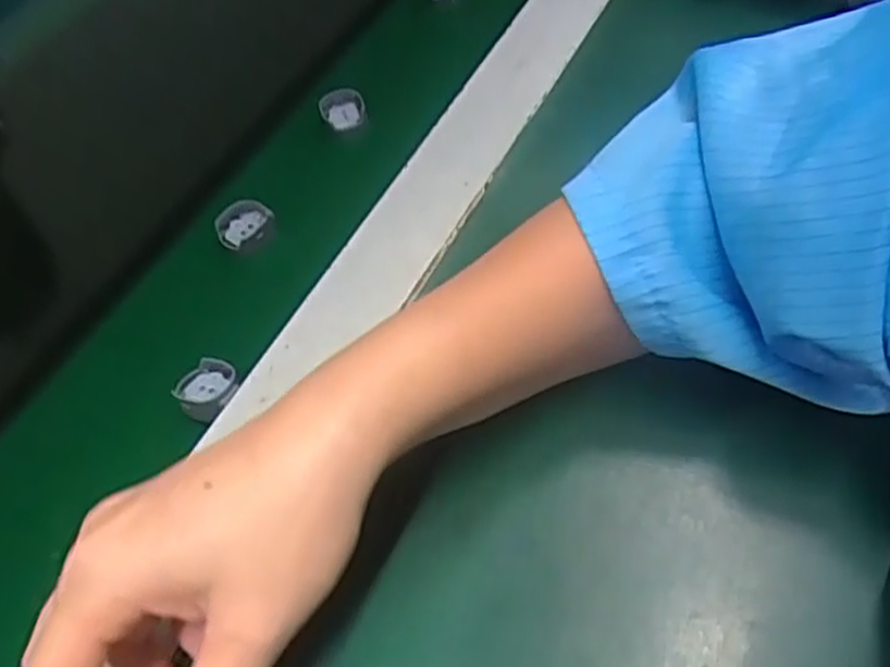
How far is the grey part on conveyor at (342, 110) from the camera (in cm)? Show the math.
Opposite edges: (318, 108), (365, 108)
Actual size ≈ 2.8 cm
Size in pixels = 365 − 318 = 47 px
Focal length ≈ 770 px
Depth = focal length × actual size ÷ size in pixels = 770 × 2.8 ÷ 47 = 45.9 cm
